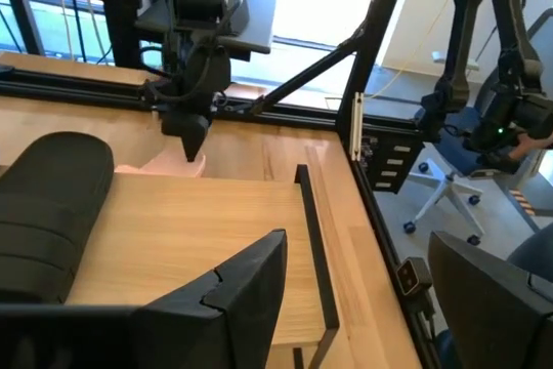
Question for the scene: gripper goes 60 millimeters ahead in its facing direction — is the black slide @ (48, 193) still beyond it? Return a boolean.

True

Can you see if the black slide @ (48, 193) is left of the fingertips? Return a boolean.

True

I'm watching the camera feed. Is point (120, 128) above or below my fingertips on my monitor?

Above

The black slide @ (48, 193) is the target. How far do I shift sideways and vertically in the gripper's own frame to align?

237 millimeters to the left and 41 millimeters down

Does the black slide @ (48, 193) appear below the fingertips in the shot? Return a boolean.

False

